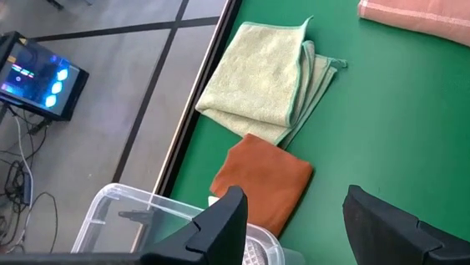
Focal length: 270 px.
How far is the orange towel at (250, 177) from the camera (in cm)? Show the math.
Real size ~ 12.1 cm
Edge pixels: (223, 163), (298, 203)
Size in pixels = sqrt((298 - 223)**2 + (203 - 163)**2) = 85 px
Depth = focal length * real size / size in pixels = 270 * 12.1 / 85 = 38.4 cm
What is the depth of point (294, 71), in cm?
43.8
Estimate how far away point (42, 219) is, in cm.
209.1
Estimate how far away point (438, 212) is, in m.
0.318
